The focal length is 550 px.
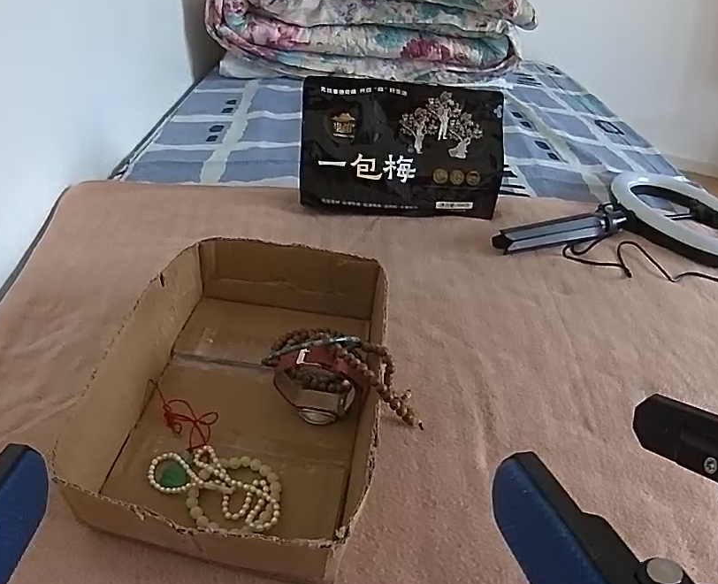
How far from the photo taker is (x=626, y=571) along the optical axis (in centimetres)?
6.8

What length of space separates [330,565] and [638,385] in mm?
322

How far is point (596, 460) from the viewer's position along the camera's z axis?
1.207 feet

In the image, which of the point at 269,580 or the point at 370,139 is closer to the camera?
the point at 269,580

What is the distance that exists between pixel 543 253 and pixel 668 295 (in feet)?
0.52

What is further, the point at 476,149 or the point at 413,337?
the point at 476,149

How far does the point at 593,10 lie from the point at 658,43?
284mm

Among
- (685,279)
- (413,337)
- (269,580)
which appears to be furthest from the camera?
(685,279)

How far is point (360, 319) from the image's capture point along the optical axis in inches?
18.72

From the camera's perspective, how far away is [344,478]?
1.110ft

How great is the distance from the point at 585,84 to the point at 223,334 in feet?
5.52

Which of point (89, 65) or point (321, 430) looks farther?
point (89, 65)

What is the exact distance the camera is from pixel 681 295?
0.56 m

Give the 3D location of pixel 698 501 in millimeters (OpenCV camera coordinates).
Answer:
(267, 154, 335)

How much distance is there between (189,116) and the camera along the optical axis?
952mm

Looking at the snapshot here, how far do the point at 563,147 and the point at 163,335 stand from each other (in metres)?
0.81

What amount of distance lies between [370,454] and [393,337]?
184 mm

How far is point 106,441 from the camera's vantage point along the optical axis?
0.32m

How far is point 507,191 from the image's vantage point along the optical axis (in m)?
0.75

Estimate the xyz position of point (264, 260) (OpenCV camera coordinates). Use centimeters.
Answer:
(-8.0, -2.7, 46.0)

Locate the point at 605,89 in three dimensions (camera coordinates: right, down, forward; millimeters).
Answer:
(878, -685, 1666)

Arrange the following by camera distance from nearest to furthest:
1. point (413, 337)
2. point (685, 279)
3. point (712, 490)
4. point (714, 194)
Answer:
point (712, 490) < point (413, 337) < point (685, 279) < point (714, 194)

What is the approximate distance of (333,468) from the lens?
0.34 m
